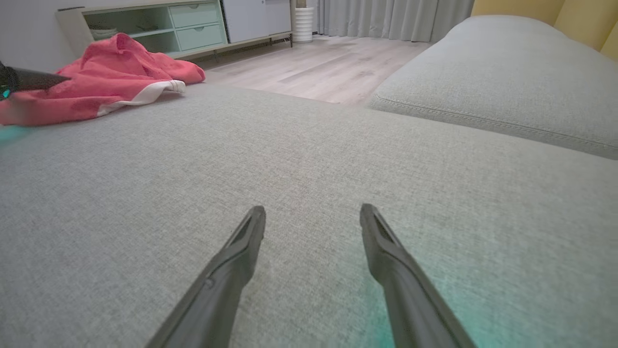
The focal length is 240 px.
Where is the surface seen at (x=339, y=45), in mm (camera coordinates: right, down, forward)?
(355, -1770, 2814)

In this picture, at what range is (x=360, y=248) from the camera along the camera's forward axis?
114mm

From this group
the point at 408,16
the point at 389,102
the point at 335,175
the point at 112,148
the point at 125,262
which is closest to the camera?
the point at 125,262

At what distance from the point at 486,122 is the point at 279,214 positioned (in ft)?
1.270

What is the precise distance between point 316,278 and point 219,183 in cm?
9.3

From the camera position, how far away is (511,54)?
53.3cm

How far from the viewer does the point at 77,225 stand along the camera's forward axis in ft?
0.447

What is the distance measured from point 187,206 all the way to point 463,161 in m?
0.190

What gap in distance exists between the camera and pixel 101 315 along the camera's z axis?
0.097 metres

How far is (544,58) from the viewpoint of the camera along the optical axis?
0.515m

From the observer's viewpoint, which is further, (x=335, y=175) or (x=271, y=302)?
(x=335, y=175)

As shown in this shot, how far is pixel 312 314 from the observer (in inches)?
3.63

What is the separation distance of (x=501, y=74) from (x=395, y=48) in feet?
8.579

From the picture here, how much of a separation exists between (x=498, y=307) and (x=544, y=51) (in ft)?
2.724

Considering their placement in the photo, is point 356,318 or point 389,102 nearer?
point 356,318

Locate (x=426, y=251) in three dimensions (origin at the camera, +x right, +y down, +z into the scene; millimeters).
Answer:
(55, 27, 111)

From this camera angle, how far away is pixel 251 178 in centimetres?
16.0

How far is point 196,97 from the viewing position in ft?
1.046

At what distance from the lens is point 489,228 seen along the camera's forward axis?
120 mm

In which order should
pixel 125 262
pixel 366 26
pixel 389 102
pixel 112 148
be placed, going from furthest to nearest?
pixel 366 26 → pixel 389 102 → pixel 112 148 → pixel 125 262

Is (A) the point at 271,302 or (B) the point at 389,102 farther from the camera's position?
(B) the point at 389,102

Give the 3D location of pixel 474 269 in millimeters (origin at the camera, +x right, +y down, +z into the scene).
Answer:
(73, 34, 103)

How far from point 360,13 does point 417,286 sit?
4019mm
